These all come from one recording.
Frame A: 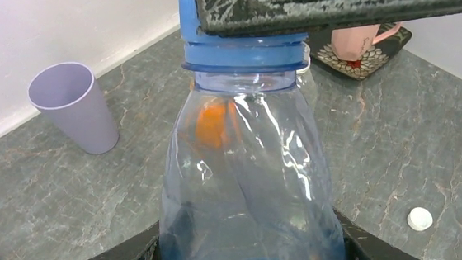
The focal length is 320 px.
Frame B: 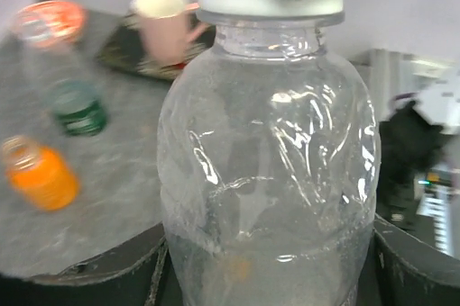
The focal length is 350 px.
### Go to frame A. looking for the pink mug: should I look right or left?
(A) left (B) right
B

